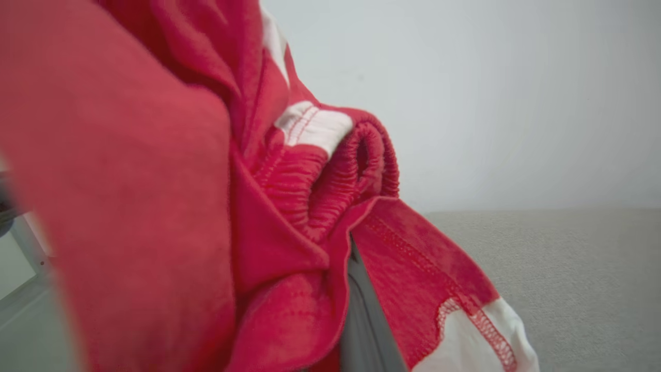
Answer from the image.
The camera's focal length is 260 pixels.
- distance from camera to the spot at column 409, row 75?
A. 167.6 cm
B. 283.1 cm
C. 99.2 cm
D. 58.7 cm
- D
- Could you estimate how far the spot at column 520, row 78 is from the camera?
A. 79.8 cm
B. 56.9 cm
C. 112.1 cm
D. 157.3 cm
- B
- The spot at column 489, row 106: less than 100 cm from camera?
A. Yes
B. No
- A
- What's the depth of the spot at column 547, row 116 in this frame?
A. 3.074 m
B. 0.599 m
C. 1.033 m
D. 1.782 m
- B
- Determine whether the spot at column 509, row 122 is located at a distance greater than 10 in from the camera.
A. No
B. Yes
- B
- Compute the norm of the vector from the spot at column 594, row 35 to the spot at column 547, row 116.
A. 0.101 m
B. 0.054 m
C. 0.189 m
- C
